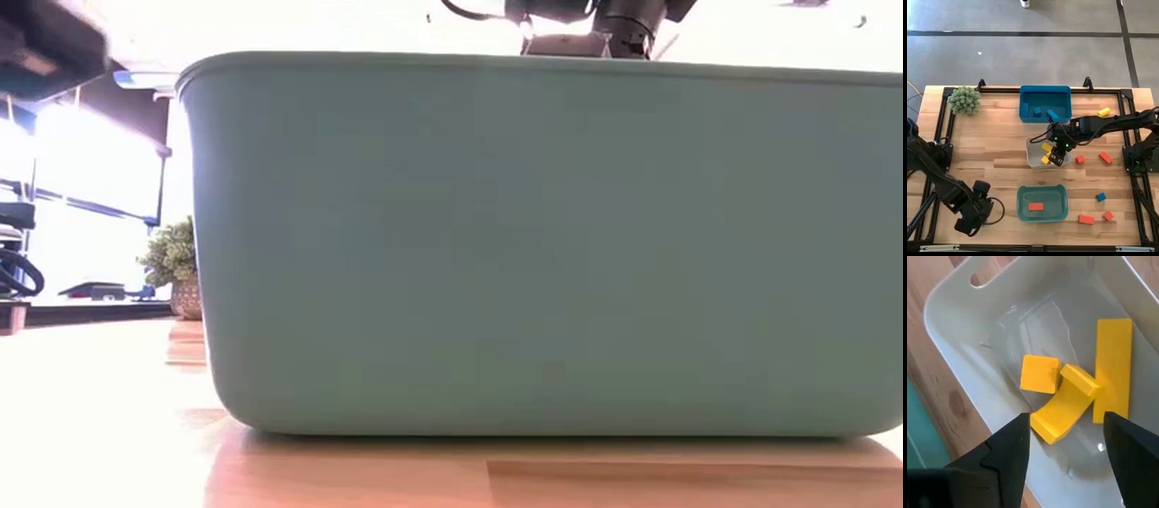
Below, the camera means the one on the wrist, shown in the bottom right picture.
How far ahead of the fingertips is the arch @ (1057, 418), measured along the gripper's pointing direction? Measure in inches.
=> 3.0in.
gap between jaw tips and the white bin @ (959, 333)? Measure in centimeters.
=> 12.7cm.
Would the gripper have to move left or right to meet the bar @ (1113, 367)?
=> From what I can see, right.
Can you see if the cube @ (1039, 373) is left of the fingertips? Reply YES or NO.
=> YES.
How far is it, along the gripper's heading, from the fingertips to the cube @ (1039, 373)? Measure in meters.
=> 0.087m ahead.
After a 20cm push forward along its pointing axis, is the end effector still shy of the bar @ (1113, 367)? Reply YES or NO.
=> NO.
